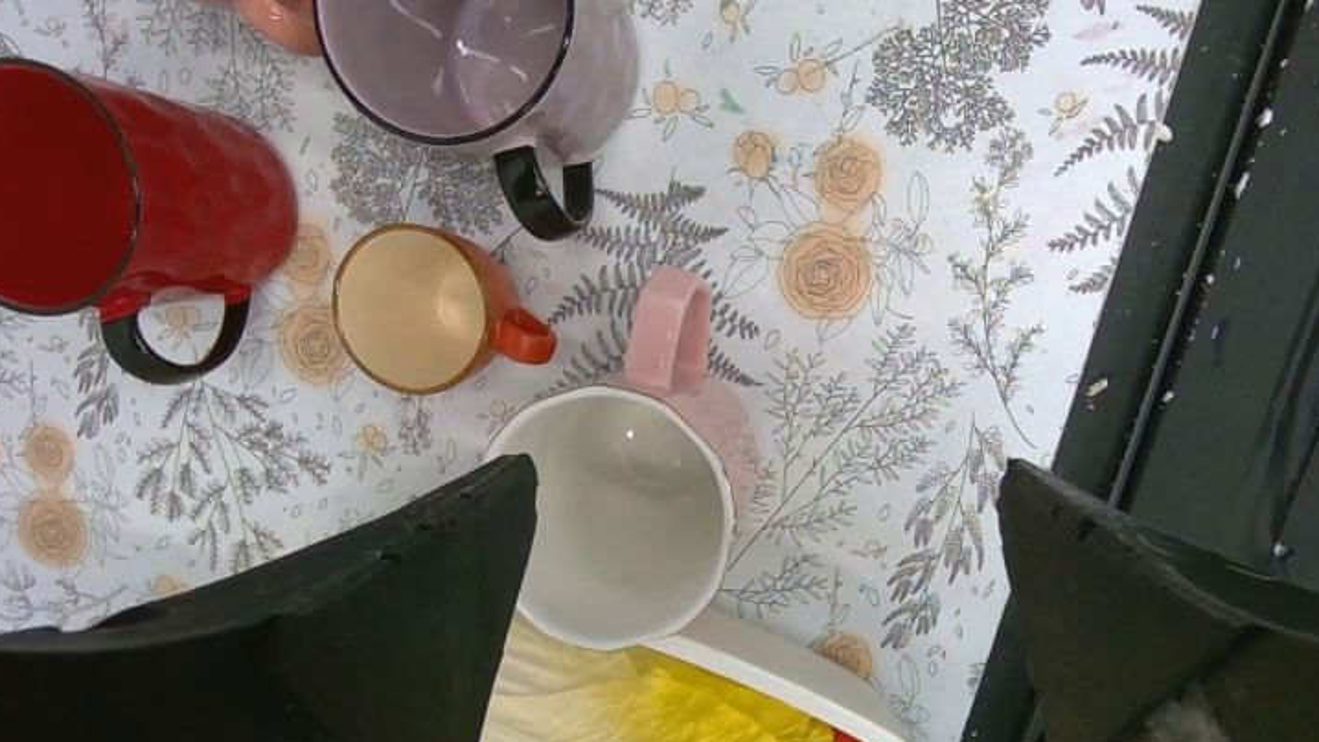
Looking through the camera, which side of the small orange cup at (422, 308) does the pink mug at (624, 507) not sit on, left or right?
left
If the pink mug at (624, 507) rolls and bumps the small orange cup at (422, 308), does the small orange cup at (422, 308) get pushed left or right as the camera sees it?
left
